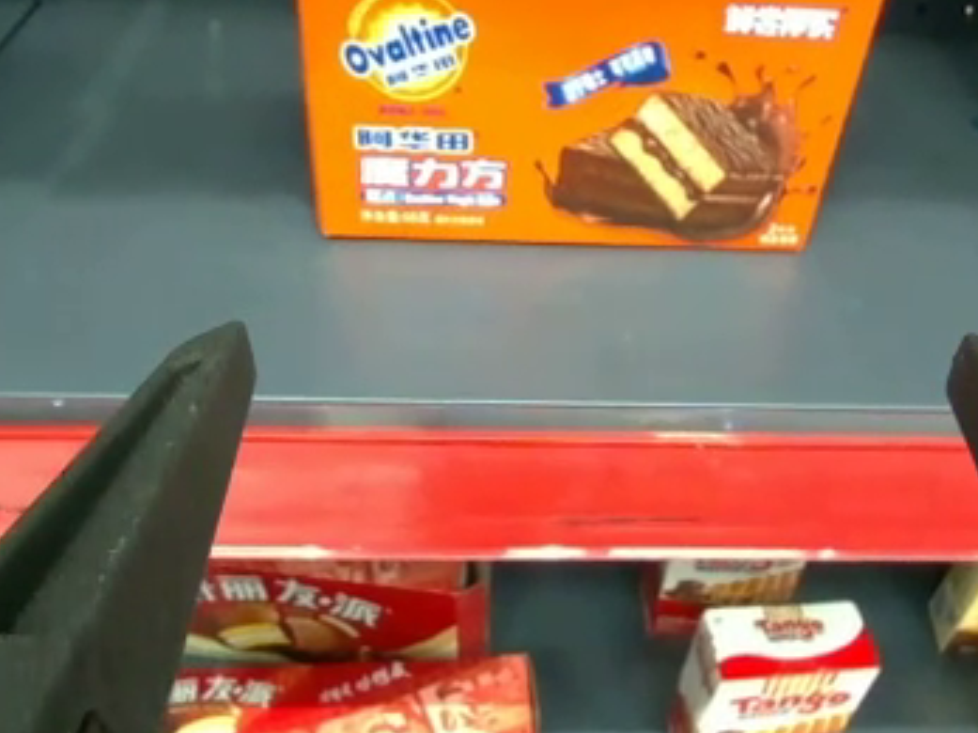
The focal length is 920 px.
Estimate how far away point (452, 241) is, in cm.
33.3
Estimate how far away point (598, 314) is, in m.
0.305
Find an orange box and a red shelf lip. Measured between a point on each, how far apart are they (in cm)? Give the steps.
Orange box: pixel (590, 77), depth ≈ 29.1 cm
Red shelf lip: pixel (576, 486), depth ≈ 27.8 cm
Difference in the image plane ≈ 12.8 cm
Depth difference = 29.1 - 27.8 = 1.3 cm
Total distance = √(difference in the image plane² + depth difference²) = √(12.8² + 1.3²) = 12.9 cm
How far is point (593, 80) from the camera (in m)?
0.292
